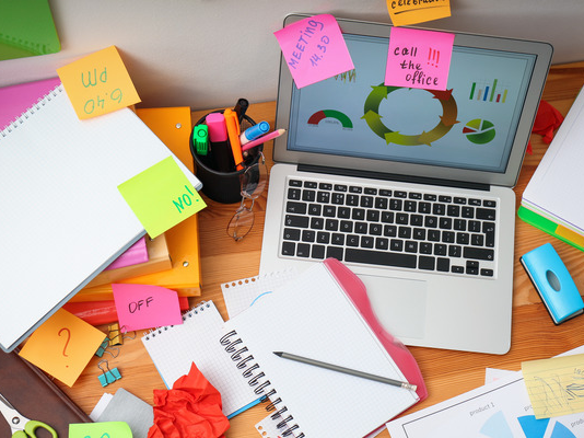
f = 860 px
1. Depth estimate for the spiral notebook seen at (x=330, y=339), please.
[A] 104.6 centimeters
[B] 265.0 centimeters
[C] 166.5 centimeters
A
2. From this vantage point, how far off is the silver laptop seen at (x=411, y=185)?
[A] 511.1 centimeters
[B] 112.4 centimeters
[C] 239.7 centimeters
B
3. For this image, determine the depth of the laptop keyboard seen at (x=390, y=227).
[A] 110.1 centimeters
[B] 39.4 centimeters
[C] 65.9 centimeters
A
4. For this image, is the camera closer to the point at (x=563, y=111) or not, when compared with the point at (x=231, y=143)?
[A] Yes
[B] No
B
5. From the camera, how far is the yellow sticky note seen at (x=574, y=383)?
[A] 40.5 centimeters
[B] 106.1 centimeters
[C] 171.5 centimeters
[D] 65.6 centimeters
B
